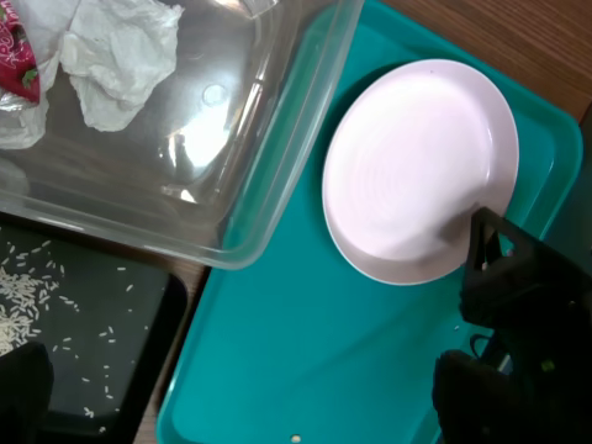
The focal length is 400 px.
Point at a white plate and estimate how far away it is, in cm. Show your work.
Location: (422, 160)
Endpoints: (346, 258), (490, 83)
Size in the image = sqrt((490 - 346)^2 + (258 - 83)^2) = 227 px
Real size: about 18.8 cm
Distance = focal length * real size / size in the image = 400 * 18.8 / 227 = 33.1 cm
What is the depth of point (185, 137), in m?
0.293
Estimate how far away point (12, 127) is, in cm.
23.9
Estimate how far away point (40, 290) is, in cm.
29.5
